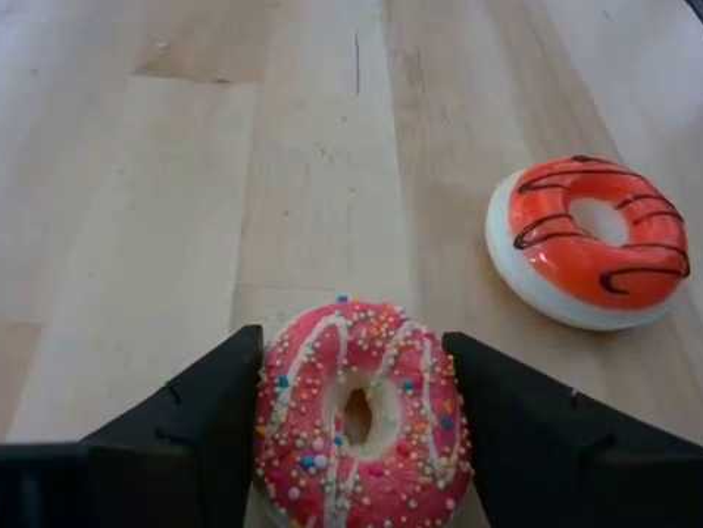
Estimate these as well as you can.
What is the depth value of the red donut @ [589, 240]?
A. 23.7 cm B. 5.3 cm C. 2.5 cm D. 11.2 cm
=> D
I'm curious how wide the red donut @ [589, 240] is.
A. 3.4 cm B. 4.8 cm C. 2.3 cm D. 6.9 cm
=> B
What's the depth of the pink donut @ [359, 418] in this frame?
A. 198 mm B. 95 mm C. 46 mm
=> B
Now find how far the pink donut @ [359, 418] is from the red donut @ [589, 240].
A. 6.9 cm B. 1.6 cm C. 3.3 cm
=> A
